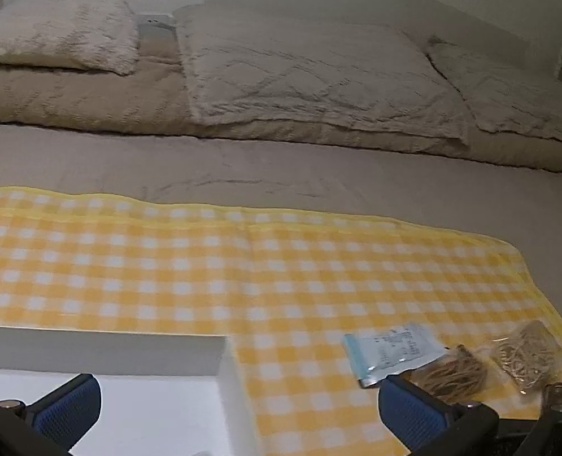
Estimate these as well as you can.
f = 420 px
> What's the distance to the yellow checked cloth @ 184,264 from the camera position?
481 mm
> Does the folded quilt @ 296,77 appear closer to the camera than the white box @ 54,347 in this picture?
no
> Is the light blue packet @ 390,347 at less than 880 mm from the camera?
yes
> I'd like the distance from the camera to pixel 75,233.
474 mm
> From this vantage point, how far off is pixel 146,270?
458 mm
